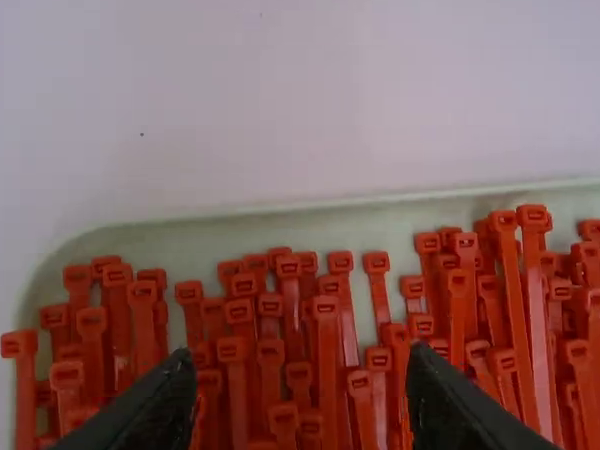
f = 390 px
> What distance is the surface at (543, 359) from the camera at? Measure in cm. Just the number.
14.0
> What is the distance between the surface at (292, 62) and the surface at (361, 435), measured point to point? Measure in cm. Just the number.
15.4
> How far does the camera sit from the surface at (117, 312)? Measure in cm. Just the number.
13.4
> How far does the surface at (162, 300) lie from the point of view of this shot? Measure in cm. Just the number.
14.0
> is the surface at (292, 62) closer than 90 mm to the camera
No.
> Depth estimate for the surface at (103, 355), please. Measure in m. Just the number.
0.129
